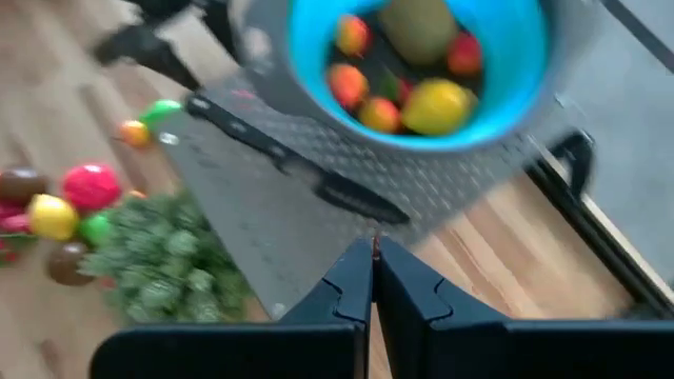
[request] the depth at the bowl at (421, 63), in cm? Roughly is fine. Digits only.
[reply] 28
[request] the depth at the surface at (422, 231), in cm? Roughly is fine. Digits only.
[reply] 27
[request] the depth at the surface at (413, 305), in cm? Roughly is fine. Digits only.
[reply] 6
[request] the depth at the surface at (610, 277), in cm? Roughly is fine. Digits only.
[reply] 40
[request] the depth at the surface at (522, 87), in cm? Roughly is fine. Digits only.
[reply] 24
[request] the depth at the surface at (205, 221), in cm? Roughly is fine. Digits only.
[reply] 28
